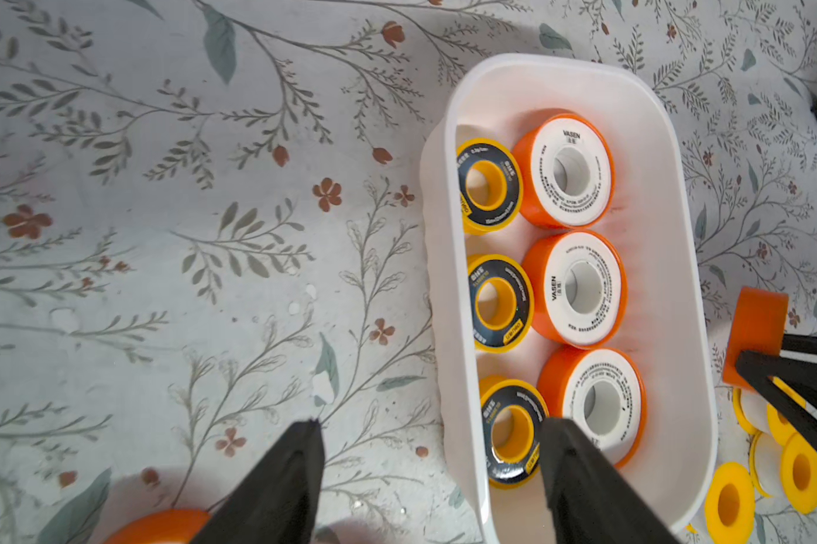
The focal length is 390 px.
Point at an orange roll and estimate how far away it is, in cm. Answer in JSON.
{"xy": [560, 154], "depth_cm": 25.4}
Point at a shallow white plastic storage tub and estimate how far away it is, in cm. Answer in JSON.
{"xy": [518, 88], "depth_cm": 23.3}
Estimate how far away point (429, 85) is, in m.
0.25
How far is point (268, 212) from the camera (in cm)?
20.4
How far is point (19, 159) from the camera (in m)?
0.17
